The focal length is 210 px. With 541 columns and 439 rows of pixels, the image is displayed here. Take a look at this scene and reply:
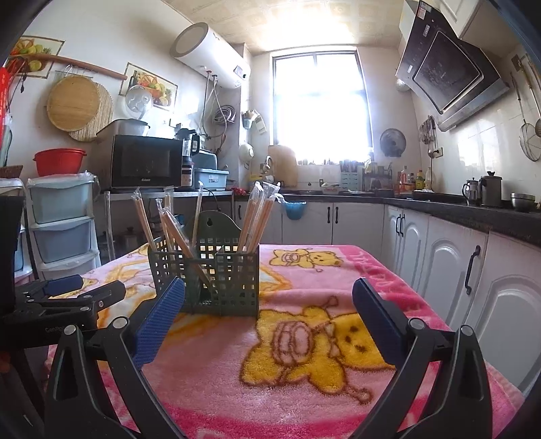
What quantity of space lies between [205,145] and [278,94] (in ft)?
3.754

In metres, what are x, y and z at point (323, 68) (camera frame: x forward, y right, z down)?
(2.001, 0.688, -1.932)

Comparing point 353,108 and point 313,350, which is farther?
point 353,108

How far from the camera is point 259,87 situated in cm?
217.1

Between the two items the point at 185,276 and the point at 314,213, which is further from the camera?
the point at 314,213

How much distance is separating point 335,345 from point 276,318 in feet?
0.344

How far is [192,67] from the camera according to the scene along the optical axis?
4.606 feet

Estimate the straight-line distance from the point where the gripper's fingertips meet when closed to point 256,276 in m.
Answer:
0.169

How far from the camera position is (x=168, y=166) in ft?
3.136

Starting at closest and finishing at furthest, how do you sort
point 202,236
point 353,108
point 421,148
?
1. point 202,236
2. point 421,148
3. point 353,108

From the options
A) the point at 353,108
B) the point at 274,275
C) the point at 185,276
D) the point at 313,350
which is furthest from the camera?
the point at 353,108

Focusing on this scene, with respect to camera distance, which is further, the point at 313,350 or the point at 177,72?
the point at 177,72

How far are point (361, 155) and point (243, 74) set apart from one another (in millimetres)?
1513

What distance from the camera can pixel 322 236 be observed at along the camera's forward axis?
159.0cm

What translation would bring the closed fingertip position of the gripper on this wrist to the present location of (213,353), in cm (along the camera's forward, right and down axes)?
(8.3, -6.9, 12.4)

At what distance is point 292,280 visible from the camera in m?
0.441

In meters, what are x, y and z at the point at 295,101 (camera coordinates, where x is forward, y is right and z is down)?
(2.167, 0.317, -1.440)

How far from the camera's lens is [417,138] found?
1621mm

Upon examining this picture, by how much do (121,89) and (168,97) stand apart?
1.610ft

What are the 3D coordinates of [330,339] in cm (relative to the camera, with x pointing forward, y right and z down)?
(23.6, 8.2, 15.6)

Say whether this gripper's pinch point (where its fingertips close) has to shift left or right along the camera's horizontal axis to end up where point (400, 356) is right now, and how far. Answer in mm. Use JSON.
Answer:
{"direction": "right", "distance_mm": 49}

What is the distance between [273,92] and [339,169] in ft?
4.137

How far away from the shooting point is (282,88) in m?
2.201

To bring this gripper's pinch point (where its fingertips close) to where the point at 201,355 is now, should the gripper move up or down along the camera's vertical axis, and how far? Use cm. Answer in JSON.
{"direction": "down", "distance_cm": 12.6}

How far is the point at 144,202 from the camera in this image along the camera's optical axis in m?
1.280

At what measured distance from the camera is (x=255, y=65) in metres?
2.149

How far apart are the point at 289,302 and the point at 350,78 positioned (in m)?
2.618
